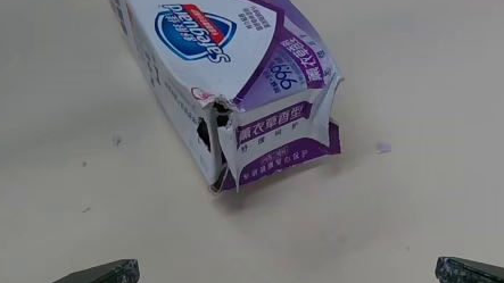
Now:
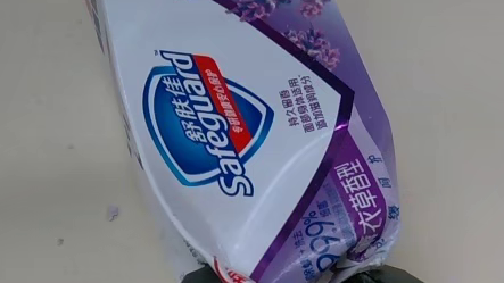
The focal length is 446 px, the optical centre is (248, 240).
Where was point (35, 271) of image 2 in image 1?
[68, 180]
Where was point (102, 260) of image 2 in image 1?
[114, 164]
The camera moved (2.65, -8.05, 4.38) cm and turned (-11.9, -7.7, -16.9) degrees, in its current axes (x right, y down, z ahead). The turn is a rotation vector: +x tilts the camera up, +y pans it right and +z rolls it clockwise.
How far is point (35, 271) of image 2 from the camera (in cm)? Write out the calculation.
Match in image 1: (68, 180)
Lens distortion: small
Corrected for the turn = (68, 180) rotated by (11.9, 7.7, 16.9) degrees = (164, 44)
Shift in y = 44 - 271 = -227 px
Pixels from centre = 44 - 240 = -196 px
Depth = (focal length * move down - pixels from centre * move ahead) / shift = (446 * (-8.05) - (-196) * 4.38) / (-227) = (-3590.3 - (-858.48)) / (-227) = -2731.82 / (-227) = 12.0 cm
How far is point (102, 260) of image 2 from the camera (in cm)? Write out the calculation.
Match in image 1: (114, 164)
Lens distortion: small
Corrected for the turn = (114, 164) rotated by (11.9, 7.7, 16.9) degrees = (212, 39)
Shift in y = 39 - 260 = -221 px
Pixels from centre = 39 - 240 = -201 px
Depth = (focal length * move down - pixels from centre * move ahead) / shift = (446 * (-8.05) - (-201) * 4.38) / (-221) = (-3590.3 - (-880.38)) / (-221) = -2709.92 / (-221) = 12.3 cm
